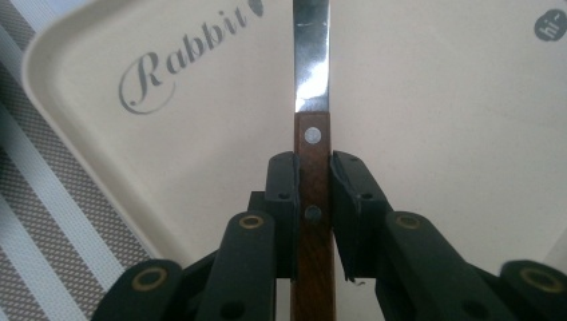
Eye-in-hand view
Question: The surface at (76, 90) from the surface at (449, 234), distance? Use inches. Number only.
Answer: 8.1

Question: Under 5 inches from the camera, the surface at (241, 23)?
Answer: no

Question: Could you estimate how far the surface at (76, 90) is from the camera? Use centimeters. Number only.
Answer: 15.1

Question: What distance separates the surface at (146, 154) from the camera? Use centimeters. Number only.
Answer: 14.5

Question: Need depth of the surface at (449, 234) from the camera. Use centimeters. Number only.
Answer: 14.5

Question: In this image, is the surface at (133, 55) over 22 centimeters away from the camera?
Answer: no

